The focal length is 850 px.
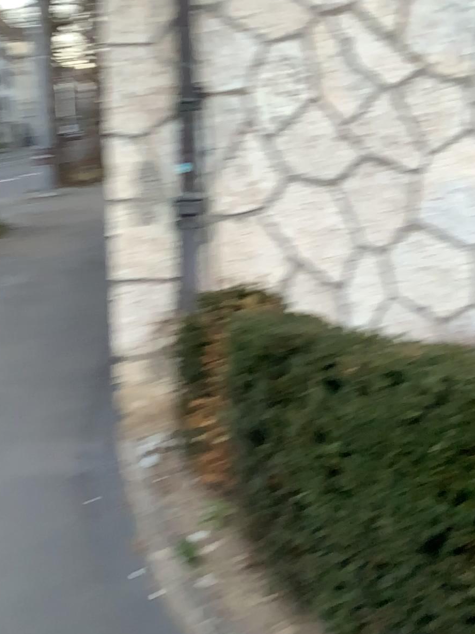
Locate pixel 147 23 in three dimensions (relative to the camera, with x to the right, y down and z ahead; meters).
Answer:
(-0.42, -1.35, 3.83)

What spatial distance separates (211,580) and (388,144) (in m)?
2.28

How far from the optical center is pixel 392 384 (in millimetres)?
2109

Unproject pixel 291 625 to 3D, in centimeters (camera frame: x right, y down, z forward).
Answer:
(16, 87, 248)

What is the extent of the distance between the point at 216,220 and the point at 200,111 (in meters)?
0.52

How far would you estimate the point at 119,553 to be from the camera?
3222 mm

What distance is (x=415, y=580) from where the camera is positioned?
1.98m

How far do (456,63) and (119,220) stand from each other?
1818mm

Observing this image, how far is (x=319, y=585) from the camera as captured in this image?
2.22 meters

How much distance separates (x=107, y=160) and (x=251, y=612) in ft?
7.31

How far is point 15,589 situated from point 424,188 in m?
2.55

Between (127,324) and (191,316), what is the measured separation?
0.82 metres

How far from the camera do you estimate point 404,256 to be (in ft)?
13.8

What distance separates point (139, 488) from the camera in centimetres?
356

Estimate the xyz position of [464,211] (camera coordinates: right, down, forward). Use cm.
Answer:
(114, -53, 418)

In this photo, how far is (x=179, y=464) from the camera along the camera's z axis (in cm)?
324

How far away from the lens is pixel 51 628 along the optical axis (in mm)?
2795

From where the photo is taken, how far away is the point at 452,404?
77.4 inches
